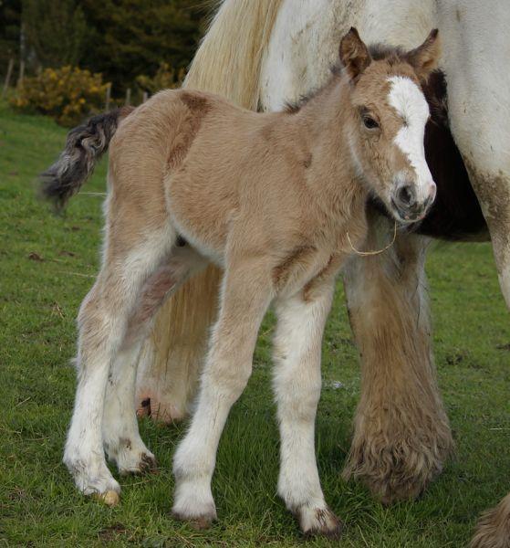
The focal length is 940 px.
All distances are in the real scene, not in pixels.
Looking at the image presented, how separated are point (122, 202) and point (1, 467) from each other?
133cm

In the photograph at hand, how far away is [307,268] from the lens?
3.86m

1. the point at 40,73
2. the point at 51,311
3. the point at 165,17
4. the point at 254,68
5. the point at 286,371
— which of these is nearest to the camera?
the point at 286,371

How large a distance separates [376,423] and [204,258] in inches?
46.4

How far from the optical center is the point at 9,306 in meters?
7.45

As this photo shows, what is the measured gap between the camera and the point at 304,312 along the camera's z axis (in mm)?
3994

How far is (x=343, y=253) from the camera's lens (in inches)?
155

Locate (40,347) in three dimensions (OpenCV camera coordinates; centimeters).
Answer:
(-147, 50, 644)

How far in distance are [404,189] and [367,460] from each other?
64.1 inches

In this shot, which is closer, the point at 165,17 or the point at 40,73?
the point at 40,73

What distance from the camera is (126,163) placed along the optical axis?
442 cm

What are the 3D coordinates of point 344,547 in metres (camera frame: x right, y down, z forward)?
(0.37, 1.13, 3.87)

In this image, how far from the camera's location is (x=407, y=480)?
4418 millimetres

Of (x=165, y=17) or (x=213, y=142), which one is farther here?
(x=165, y=17)

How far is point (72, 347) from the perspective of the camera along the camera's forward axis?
6582mm

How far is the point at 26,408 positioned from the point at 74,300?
3020 millimetres

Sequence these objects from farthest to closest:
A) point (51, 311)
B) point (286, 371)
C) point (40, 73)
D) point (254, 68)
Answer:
point (40, 73) > point (51, 311) > point (254, 68) > point (286, 371)

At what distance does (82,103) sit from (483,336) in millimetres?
18657

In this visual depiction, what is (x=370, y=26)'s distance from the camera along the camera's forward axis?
4.22 metres

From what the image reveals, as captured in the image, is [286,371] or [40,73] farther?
[40,73]

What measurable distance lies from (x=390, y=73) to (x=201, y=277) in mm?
1924

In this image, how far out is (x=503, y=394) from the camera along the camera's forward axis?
7156mm

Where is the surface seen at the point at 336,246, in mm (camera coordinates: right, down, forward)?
(338, -116, 3908)
